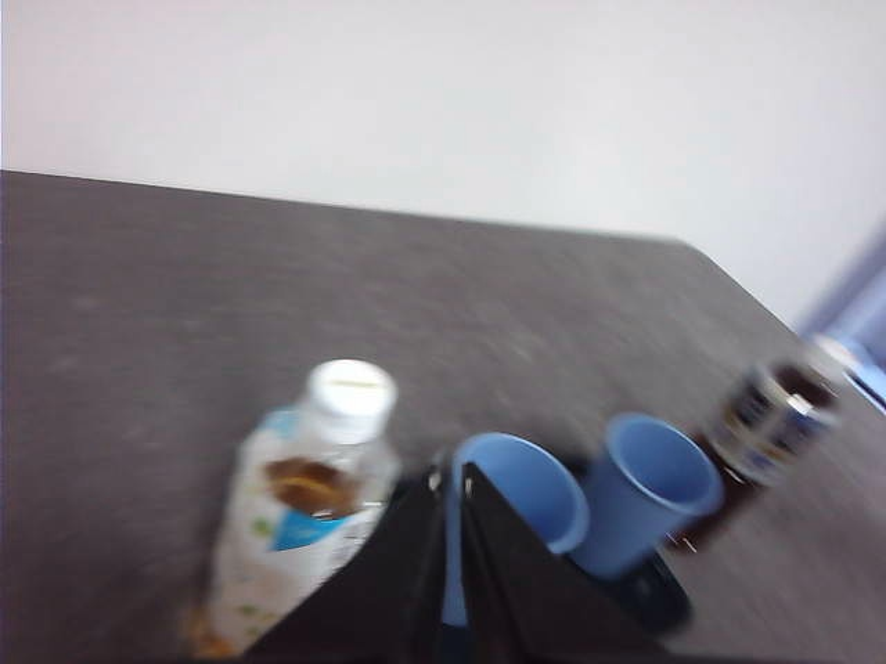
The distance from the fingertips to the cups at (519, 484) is 29.2cm.
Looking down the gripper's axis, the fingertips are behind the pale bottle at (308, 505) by 9.5cm.
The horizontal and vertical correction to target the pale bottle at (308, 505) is 5.6cm left and 7.4cm down.
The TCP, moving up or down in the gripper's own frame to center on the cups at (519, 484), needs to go 16.2cm down.
